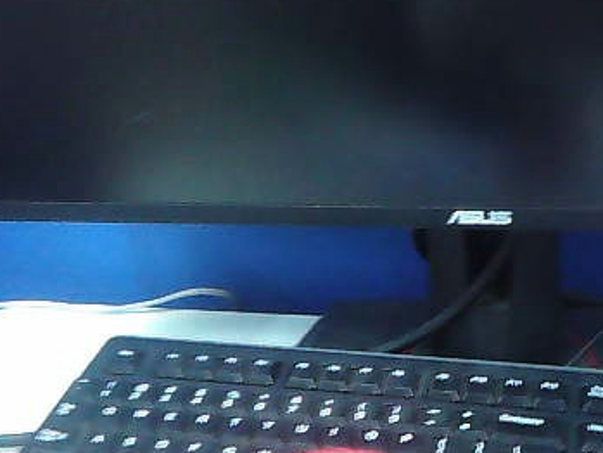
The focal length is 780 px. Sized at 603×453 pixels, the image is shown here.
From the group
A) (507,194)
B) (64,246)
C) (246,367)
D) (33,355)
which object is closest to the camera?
(507,194)

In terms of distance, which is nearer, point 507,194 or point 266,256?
point 507,194

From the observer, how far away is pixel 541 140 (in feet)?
1.13

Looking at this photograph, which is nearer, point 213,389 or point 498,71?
point 498,71

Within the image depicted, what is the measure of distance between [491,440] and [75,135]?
0.861 feet

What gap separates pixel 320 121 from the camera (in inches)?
14.73

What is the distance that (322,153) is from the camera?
0.38 m

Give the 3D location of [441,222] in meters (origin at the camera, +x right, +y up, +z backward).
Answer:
(0.068, 0.002, -0.380)

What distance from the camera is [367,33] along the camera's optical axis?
1.137 feet

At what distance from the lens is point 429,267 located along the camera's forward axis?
0.45 metres

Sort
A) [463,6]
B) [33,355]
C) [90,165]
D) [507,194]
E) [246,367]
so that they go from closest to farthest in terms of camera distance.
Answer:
[463,6], [507,194], [90,165], [246,367], [33,355]

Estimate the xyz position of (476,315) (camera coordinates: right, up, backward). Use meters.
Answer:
(0.100, -0.051, -0.442)

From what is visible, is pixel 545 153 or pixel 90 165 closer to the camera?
pixel 545 153

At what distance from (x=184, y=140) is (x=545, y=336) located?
23.1 cm

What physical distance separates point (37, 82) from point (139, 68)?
0.06 metres

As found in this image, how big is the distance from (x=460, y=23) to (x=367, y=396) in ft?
0.68

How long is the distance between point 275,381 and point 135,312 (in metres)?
0.20

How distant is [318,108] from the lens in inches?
14.61

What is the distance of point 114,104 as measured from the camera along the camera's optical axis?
1.327ft

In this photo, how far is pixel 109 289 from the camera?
0.64 metres

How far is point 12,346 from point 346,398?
0.28 metres

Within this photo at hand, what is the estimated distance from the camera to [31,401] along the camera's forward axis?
20.78 inches

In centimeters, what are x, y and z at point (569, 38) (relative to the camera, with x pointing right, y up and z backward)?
(11.2, 7.9, -32.1)
